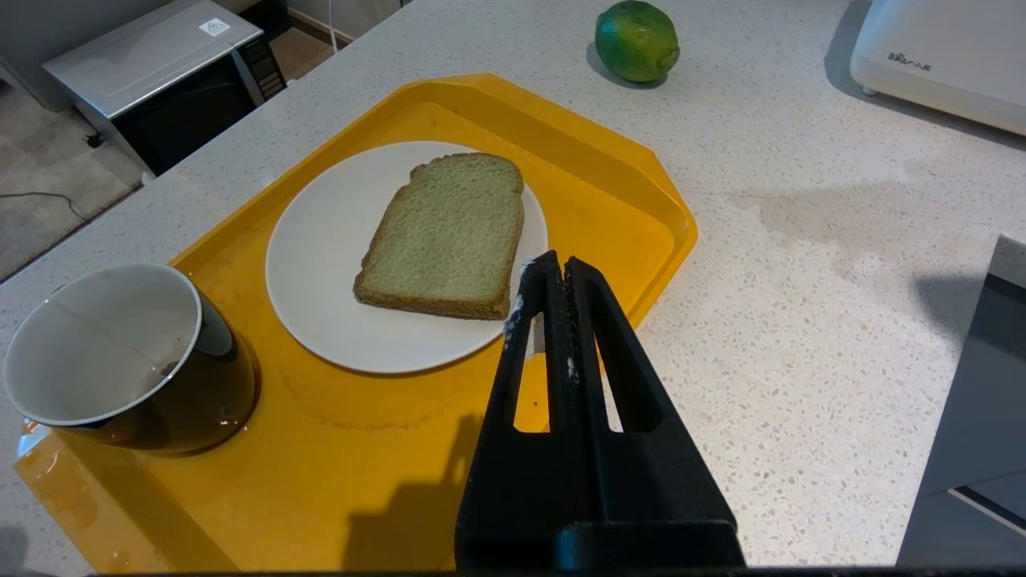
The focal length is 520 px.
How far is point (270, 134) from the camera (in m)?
0.463
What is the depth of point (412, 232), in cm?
36.8
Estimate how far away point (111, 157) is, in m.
1.577
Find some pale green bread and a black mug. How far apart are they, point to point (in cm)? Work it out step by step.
Pale green bread: pixel (445, 232), depth ≈ 36.6 cm
Black mug: pixel (120, 361), depth ≈ 29.8 cm
Gap across the image ≈ 19.6 cm
Depth gap = 36.6 - 29.8 = 6.8 cm
Distance = √(gap across the image² + depth gap²) = √(19.6² + 6.8²) = 20.7 cm
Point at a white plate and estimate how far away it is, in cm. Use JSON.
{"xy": [320, 264], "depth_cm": 37.5}
